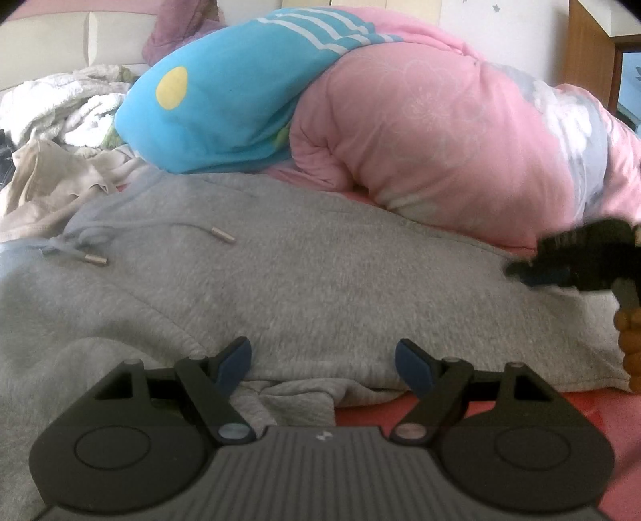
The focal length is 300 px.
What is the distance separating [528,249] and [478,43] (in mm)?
2173

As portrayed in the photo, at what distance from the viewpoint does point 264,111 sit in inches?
11.32

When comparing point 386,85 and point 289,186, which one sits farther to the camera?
point 289,186

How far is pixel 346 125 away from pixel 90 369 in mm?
306

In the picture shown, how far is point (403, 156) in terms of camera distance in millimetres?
280

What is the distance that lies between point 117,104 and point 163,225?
1.562 feet

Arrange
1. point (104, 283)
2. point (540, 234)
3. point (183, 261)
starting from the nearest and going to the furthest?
point (104, 283) → point (183, 261) → point (540, 234)

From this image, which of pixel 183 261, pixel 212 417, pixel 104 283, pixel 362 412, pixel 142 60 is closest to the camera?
pixel 212 417

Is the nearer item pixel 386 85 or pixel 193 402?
pixel 193 402

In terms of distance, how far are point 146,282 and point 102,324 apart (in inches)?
1.86

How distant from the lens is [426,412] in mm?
66

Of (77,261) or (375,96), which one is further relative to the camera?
(375,96)

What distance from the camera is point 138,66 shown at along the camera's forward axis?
1.995 feet

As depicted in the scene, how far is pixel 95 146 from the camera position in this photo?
398 mm

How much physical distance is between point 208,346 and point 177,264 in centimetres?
7.4

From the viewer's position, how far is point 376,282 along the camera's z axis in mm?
212

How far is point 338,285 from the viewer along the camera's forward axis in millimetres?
203

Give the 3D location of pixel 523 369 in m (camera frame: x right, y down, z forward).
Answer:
(0.067, 0.032, 0.080)

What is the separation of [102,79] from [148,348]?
777mm

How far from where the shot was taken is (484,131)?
258mm

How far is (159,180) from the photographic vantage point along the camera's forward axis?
11.38 inches

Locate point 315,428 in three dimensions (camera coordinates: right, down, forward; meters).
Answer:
(-0.002, 0.035, 0.061)

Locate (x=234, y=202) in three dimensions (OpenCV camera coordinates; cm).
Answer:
(-8.3, -6.6, 26.6)
